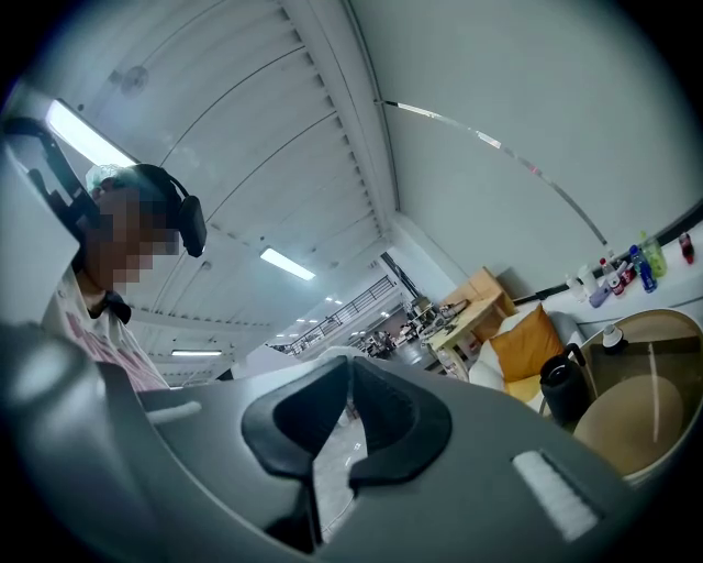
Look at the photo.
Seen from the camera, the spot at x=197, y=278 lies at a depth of 75.6 inches.
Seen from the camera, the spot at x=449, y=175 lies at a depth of 48.2 inches.
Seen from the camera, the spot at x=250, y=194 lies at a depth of 62.7 inches.
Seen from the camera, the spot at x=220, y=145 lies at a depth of 41.0 inches.
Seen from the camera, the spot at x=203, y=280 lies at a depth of 79.5 inches.
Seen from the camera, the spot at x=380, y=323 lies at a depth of 211.9 inches.
